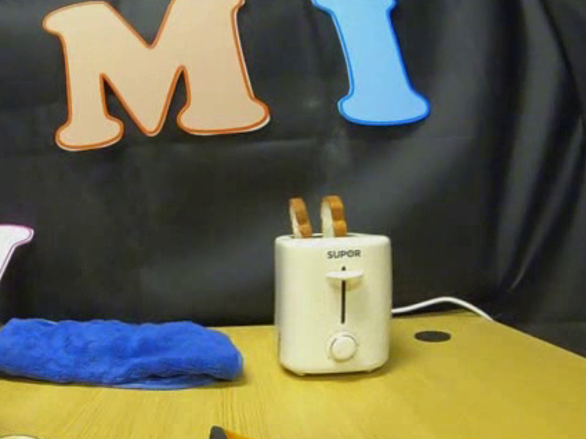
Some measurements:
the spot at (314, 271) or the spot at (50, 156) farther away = spot at (50, 156)
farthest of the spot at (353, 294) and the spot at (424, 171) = spot at (424, 171)
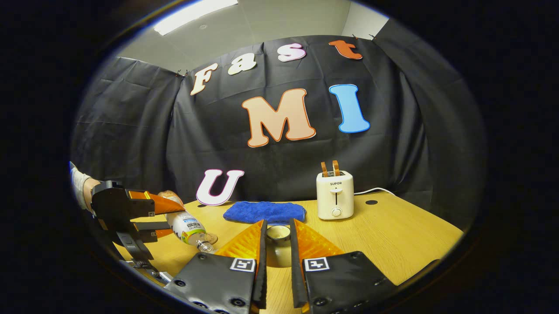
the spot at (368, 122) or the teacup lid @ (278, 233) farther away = spot at (368, 122)
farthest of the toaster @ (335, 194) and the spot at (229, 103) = spot at (229, 103)
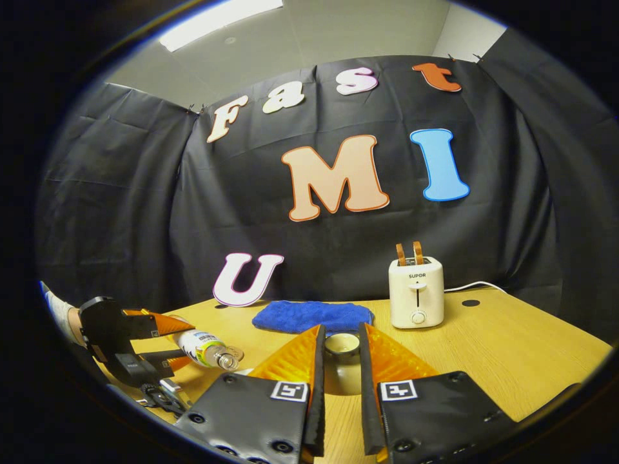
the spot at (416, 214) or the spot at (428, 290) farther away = spot at (416, 214)
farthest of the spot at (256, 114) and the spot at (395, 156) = spot at (256, 114)
